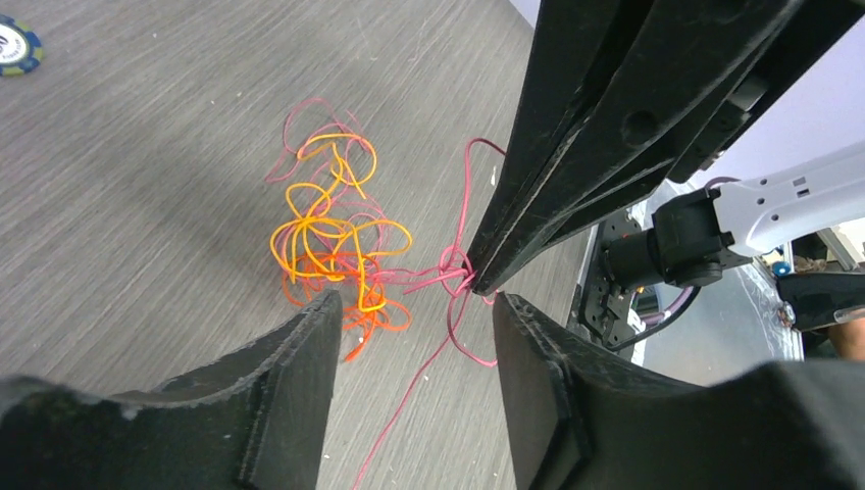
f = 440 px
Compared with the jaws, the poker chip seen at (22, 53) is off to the left.
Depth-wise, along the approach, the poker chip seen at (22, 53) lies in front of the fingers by 17.1 cm.
